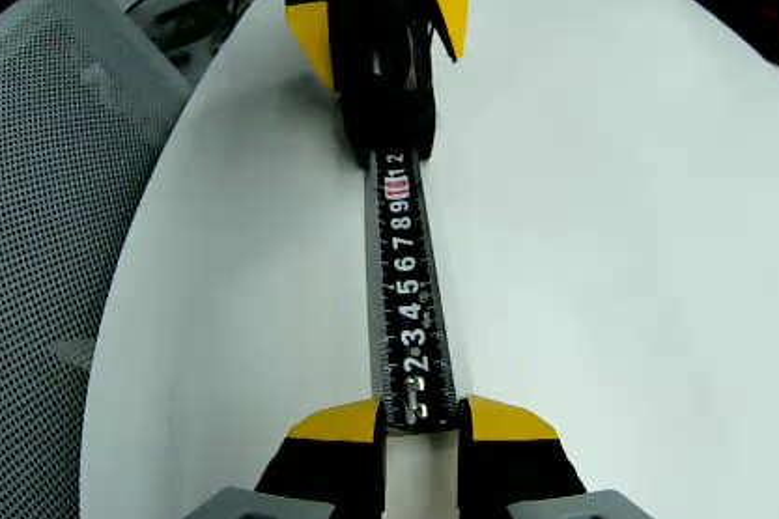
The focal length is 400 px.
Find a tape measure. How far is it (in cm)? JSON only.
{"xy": [415, 387], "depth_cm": 11.7}
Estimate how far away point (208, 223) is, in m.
0.18
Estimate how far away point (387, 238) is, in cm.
15.7
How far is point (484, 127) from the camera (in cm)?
21.8
